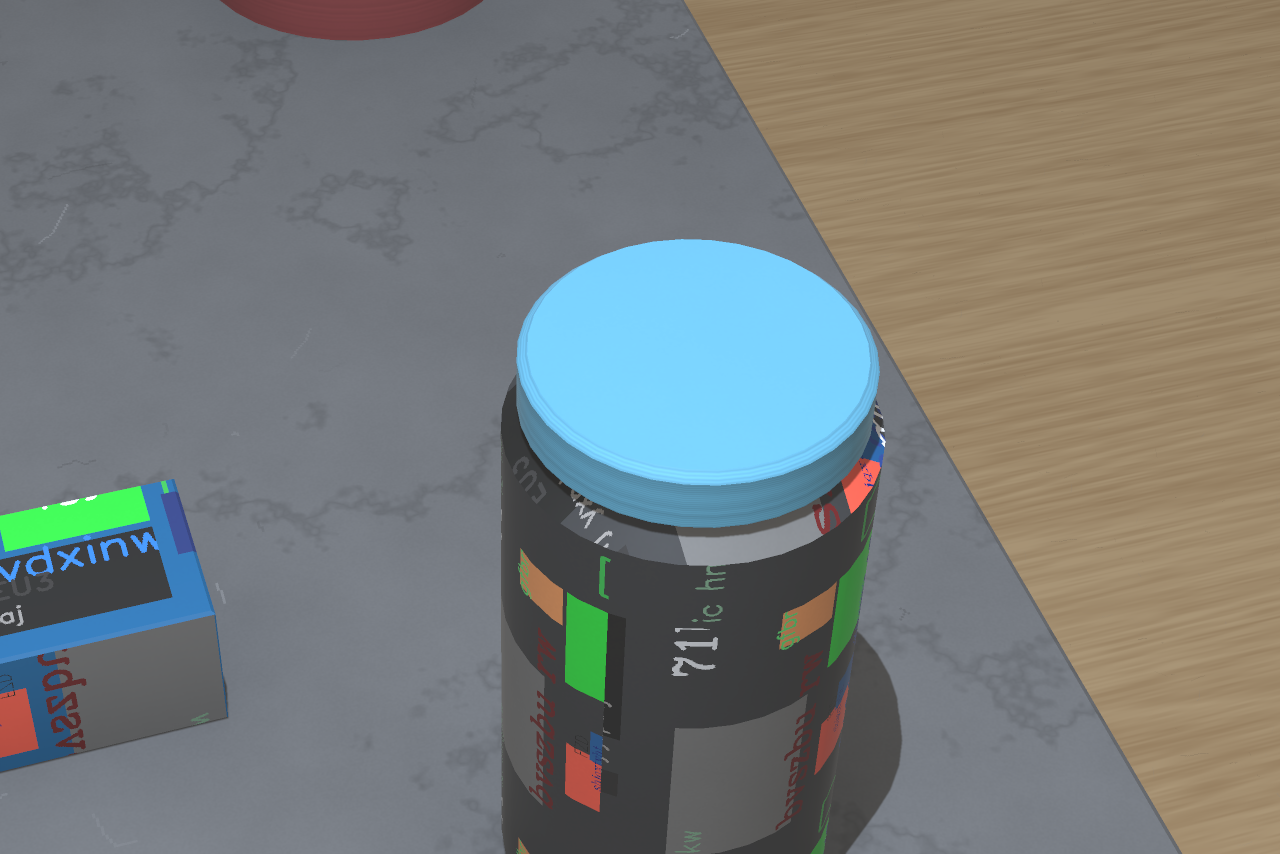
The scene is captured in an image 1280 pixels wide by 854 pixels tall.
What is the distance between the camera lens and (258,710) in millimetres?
590

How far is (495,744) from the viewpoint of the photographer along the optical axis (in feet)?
1.921

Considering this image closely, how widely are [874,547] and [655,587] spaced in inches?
7.60

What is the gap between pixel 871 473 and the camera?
46.6cm

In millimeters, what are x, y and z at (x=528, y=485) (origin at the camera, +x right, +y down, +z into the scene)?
(-21, 11, 460)

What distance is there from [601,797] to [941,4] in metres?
1.901

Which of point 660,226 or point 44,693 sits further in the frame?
point 660,226

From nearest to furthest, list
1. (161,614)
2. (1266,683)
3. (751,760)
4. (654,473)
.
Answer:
(654,473) < (751,760) < (161,614) < (1266,683)

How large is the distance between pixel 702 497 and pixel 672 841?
0.099 meters

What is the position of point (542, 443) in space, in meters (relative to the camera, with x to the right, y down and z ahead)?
(-0.018, 0.003, 0.453)

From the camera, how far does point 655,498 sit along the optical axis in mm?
442

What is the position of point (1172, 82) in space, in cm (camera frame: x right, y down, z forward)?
(49.0, -31.7, 224.0)

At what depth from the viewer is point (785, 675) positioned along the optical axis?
1.569 feet

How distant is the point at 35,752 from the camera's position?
1.879ft

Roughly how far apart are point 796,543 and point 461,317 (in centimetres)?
26.2

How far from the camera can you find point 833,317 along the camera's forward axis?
0.469 m

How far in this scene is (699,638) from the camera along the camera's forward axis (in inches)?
18.20

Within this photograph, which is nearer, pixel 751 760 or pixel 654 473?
pixel 654 473

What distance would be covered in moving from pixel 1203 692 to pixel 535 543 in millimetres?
1323

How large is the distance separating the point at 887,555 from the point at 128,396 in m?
0.212

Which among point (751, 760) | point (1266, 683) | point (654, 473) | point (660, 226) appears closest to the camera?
point (654, 473)

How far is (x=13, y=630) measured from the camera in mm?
555
